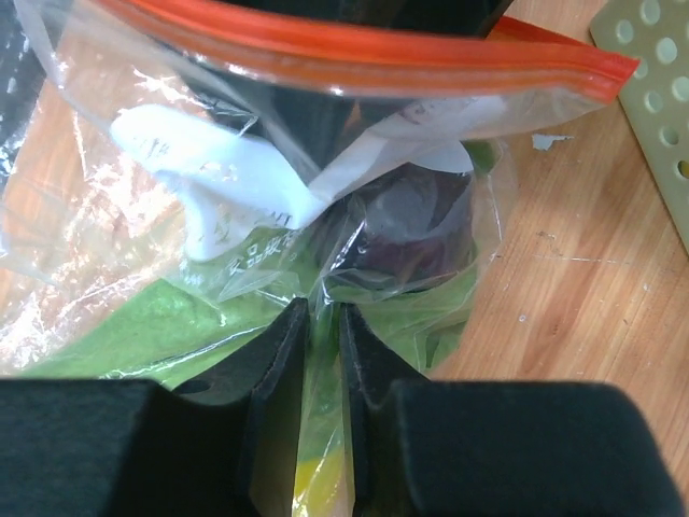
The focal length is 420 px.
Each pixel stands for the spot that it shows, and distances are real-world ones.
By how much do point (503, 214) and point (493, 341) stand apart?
58 mm

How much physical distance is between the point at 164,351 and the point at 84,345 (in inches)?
1.60

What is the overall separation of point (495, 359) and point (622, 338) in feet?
0.191

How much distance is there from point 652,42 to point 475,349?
0.137 m

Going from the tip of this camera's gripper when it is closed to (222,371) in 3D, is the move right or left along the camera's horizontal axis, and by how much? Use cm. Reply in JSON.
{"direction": "left", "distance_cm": 1.7}

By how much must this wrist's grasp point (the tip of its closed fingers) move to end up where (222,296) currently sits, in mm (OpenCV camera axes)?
(-49, -1, 45)

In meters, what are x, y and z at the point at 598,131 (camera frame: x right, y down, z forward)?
(0.114, -0.055, 0.185)

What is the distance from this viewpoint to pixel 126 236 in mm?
198

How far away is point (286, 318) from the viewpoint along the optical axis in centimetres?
12.2

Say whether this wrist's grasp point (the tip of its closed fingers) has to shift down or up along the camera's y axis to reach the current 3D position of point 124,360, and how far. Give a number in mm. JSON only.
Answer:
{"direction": "down", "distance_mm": 31}

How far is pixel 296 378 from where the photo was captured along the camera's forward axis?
0.344 ft

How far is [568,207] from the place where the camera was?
0.615 ft

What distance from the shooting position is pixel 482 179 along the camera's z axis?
0.617 ft

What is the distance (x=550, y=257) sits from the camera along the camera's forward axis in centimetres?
18.9

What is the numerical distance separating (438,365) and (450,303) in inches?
1.17

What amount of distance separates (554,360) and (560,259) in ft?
0.154

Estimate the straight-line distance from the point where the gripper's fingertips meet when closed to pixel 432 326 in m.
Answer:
0.065

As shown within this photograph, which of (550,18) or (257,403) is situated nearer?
(257,403)

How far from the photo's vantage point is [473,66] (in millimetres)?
92

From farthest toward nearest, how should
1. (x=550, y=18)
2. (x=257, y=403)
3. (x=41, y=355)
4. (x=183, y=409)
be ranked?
(x=41, y=355)
(x=550, y=18)
(x=257, y=403)
(x=183, y=409)

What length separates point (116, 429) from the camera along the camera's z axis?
0.031m

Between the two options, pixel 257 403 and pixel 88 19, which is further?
pixel 88 19

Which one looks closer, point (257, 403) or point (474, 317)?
point (257, 403)

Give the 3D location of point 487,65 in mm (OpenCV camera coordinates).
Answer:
(33, -43, 93)

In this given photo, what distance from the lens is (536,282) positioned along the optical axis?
190 millimetres

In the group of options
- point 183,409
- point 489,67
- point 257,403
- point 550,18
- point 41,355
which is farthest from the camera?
point 41,355

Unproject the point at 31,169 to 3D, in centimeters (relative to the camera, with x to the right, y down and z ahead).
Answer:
(-14.9, -4.1, 19.9)
